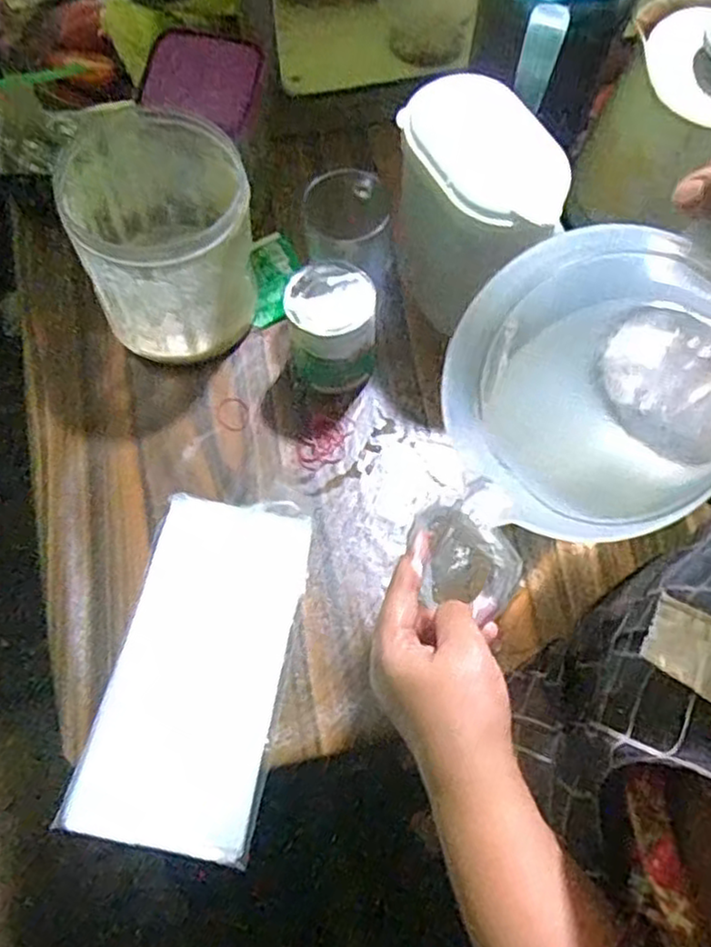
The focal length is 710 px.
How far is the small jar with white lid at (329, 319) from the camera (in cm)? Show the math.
Endpoints: (331, 262), (331, 394)
Actual size ≈ 11.6 cm
Apparent size = 394 - 262 = 132 px
Distance = focal length × actual size / apparent size = 710 × 11.6 / 132 = 62.4 cm
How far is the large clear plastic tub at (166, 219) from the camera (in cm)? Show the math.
Endpoints: (153, 109), (153, 361)
Actual size ≈ 22.0 cm
Apparent size = 361 - 109 = 252 px
Distance = focal length × actual size / apparent size = 710 × 22.0 / 252 = 62.0 cm
